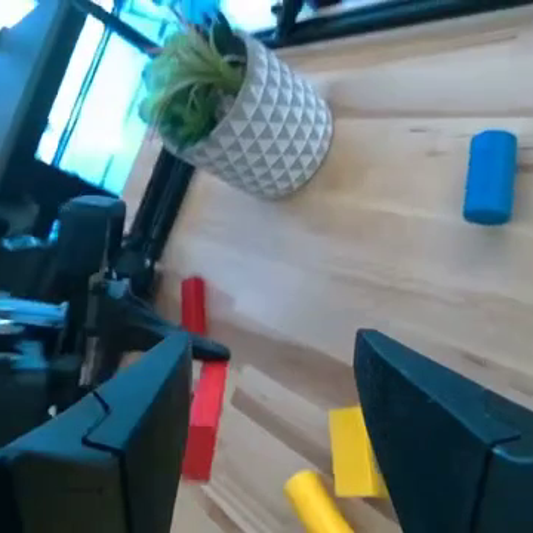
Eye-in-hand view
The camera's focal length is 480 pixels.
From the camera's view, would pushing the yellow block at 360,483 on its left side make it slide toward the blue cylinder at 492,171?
yes
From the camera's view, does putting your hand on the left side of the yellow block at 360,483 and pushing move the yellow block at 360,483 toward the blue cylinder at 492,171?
yes
